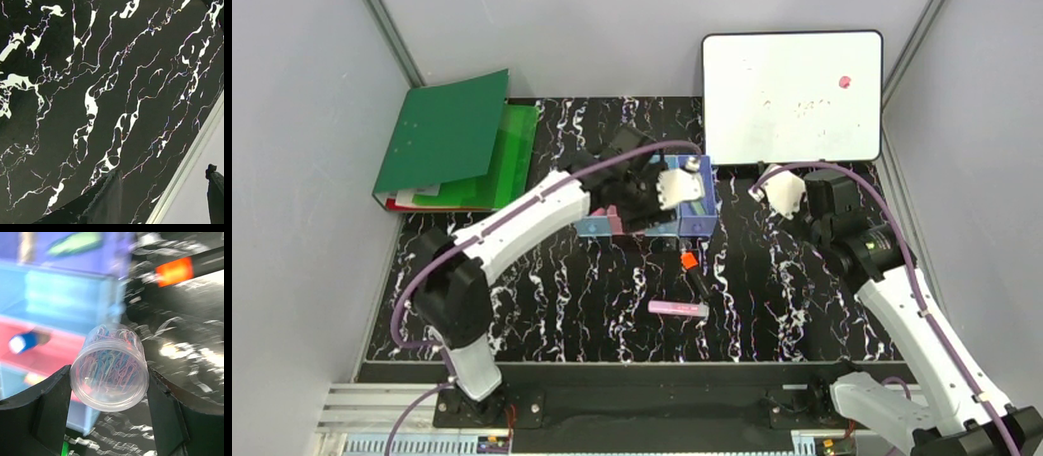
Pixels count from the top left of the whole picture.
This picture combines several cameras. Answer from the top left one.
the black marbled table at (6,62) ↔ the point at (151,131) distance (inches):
7.7
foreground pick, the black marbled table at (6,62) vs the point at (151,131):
black marbled table at (6,62)
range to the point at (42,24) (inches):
12.5
